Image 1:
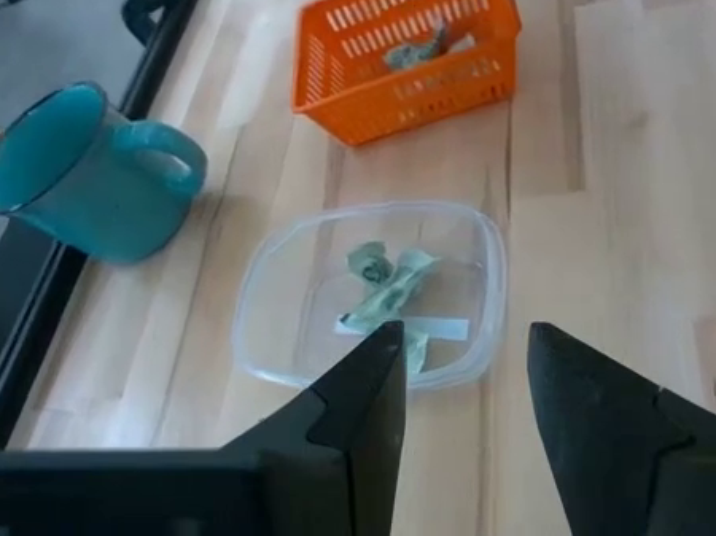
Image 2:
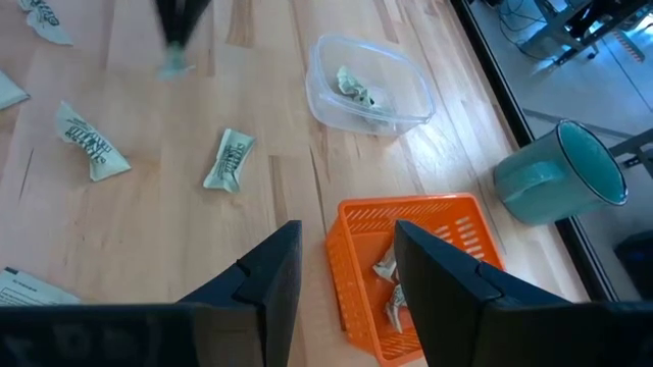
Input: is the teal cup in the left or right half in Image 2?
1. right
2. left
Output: 1.
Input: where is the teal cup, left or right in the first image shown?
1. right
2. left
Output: 2.
